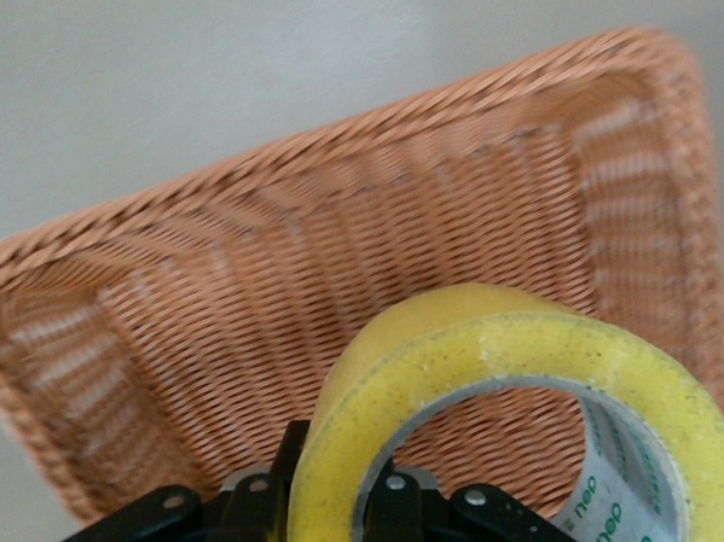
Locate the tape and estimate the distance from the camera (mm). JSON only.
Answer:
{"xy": [520, 424], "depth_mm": 300}

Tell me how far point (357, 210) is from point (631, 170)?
14.0 cm

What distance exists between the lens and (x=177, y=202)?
0.195 metres

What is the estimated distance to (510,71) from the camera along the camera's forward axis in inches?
7.36

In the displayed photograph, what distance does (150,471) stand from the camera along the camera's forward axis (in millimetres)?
271

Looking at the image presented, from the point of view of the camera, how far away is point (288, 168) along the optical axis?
195 millimetres

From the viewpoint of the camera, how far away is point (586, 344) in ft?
0.331

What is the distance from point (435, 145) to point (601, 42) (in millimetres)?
78

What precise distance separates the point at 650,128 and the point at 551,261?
8.9 centimetres

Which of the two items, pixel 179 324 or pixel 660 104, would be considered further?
pixel 179 324

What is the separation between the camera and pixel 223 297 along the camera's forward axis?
0.266 metres

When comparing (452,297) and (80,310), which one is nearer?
(452,297)

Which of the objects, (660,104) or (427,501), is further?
(660,104)

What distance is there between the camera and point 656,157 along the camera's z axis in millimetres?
214

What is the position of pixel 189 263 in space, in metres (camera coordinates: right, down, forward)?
(-0.095, -0.004, 0.258)

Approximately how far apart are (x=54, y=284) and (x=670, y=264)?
11.98 inches

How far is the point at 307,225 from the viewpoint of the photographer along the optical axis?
10.08 inches

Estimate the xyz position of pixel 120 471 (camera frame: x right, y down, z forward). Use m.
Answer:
(-0.132, 0.109, 0.254)
